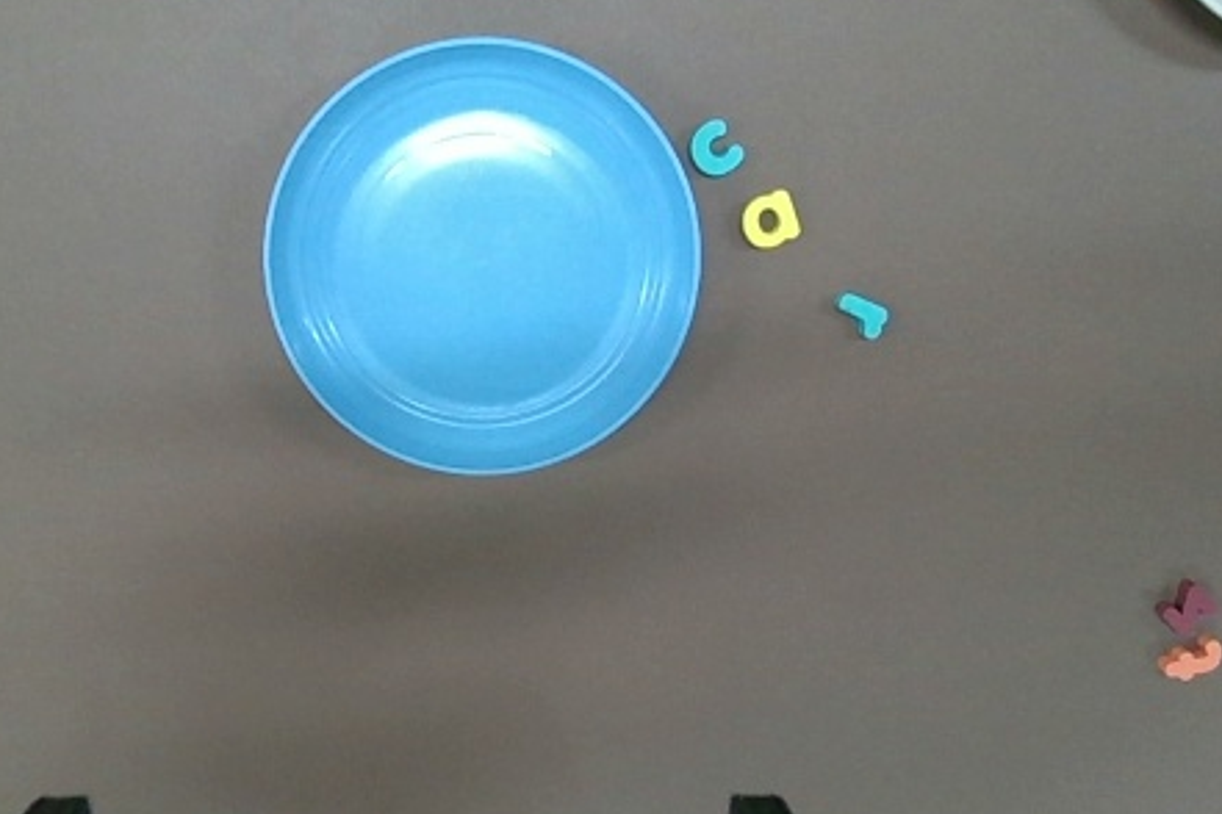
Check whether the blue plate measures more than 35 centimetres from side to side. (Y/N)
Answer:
N
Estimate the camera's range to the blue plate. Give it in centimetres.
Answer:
50.3 centimetres
